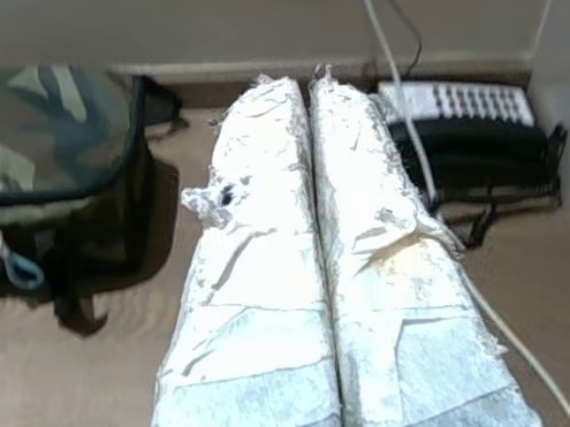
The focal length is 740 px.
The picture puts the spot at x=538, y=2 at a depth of 949 mm.
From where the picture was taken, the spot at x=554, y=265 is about 893 mm away.
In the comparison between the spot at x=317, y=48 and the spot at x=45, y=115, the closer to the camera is the spot at x=45, y=115.
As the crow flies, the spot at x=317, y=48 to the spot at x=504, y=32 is 248 mm.
